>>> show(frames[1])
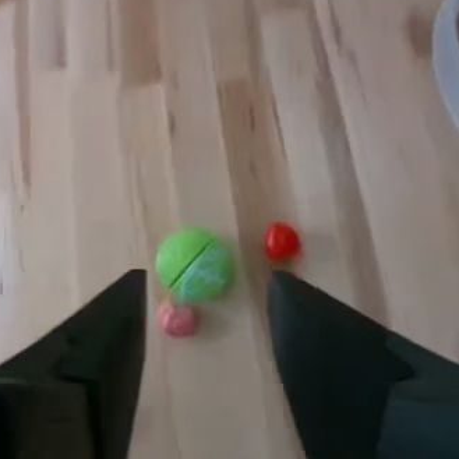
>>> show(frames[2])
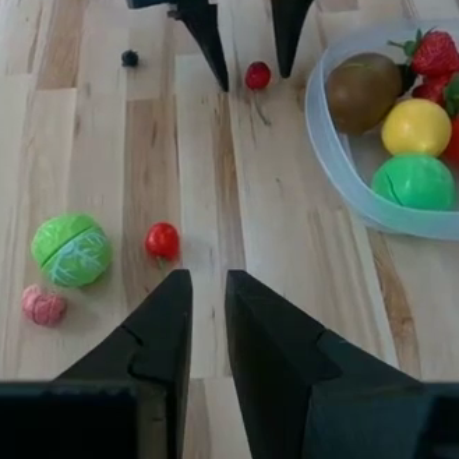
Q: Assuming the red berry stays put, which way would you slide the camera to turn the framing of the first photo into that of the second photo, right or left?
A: right
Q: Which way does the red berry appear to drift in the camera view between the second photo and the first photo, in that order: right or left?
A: right
